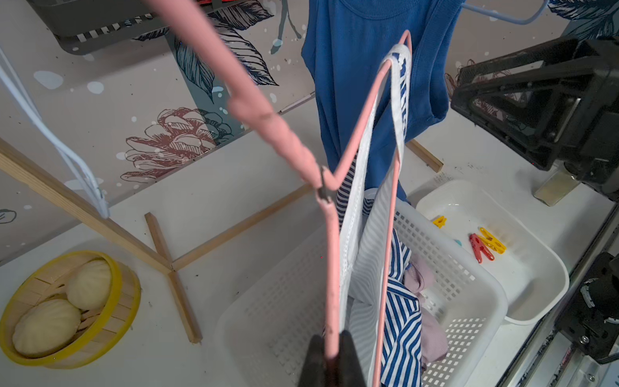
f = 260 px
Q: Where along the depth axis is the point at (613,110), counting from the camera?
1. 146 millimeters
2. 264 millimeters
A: 1
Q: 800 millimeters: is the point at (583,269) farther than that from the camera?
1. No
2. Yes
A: 1
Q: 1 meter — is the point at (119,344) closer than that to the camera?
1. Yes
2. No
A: 1
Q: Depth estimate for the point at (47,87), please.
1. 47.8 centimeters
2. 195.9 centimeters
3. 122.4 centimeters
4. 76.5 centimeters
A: 1
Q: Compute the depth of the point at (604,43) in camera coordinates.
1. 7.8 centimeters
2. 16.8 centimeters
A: 2
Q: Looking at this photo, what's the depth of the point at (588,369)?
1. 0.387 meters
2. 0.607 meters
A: 1
